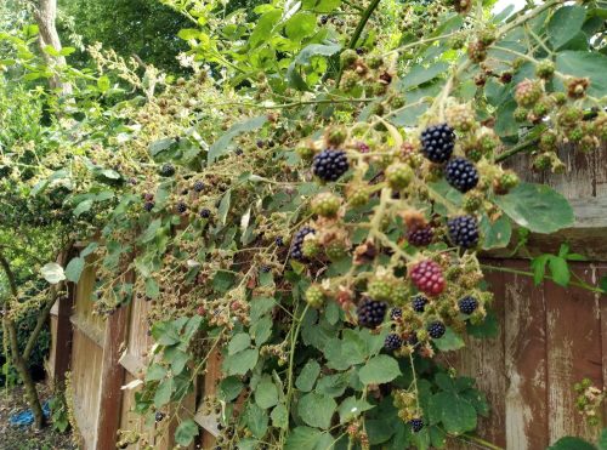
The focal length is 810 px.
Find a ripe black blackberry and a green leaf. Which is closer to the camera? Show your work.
Ripe black blackberry: at (437, 142), depth ≈ 54.8 cm
Green leaf: at (537, 208), depth ≈ 62.4 cm
Compare the depths: 54.8 < 62.4
Closer to the camera: ripe black blackberry
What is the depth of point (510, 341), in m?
0.857
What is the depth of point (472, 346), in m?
0.897
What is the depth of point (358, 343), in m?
0.843
